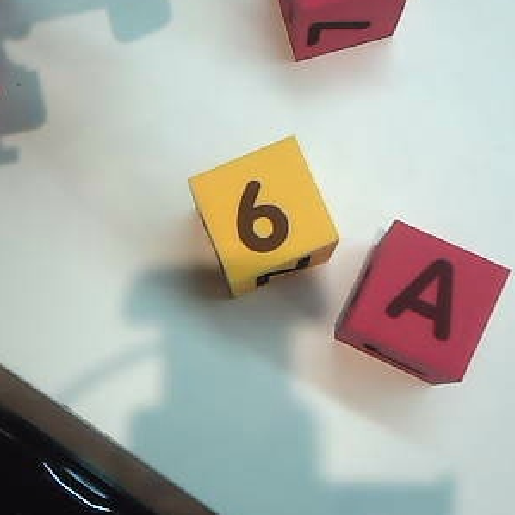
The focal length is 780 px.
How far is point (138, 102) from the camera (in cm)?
39.7
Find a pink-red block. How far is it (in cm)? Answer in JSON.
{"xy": [426, 295], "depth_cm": 32.1}
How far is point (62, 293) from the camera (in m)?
0.384
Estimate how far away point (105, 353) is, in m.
0.378
